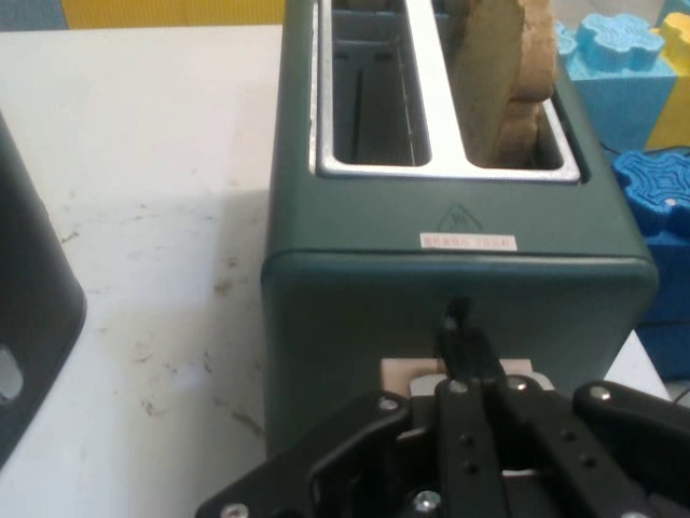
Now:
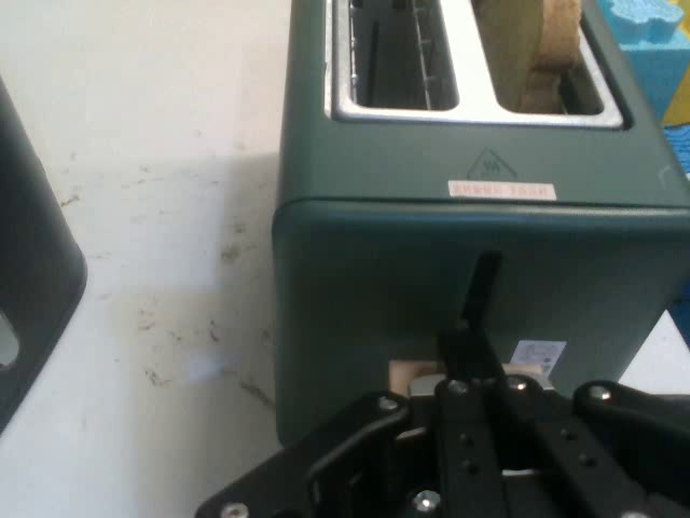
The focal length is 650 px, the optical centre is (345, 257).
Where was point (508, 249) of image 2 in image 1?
[475, 295]
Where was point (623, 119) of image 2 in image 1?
[580, 173]
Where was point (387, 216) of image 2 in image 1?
[365, 266]
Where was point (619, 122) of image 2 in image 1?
[576, 176]
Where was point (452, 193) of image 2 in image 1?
[423, 245]
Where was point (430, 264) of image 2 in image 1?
[405, 308]
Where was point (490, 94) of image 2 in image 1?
[459, 150]
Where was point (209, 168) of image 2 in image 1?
[203, 204]
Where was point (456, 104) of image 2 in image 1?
[429, 159]
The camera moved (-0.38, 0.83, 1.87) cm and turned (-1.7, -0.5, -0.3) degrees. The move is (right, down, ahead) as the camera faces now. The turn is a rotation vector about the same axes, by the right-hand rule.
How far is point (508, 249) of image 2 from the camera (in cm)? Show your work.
Match in image 1: (475, 295)
Lens distortion: small
With the camera's turn undone = (475, 295) rotated by (1.7, 0.5, 0.3) degrees = (481, 276)
Shift in x = 481 - 508 = -27 px
Pixels from centre = 481 - 345 = 136 px
Depth = (focal length * move right - pixels from centre * move ahead) / shift = (650 * (-0.38) - 136 * 1.87) / (-27) = (-247 - 254.32) / (-27) = -501.32 / (-27) = 18.6 cm
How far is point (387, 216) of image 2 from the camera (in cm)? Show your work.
Match in image 1: (365, 266)
Lens distortion: small
With the camera's turn undone = (365, 266) rotated by (1.7, 0.5, 0.3) degrees = (371, 247)
Shift in y = 247 - 216 = 31 px
Pixels from centre = 247 - 257 = -10 px
Depth = (focal length * move down - pixels from centre * move ahead) / shift = (650 * 0.83 - (-10) * 1.87) / 31 = (539.5 - (-18.7)) / 31 = 558.2 / 31 = 18.0 cm
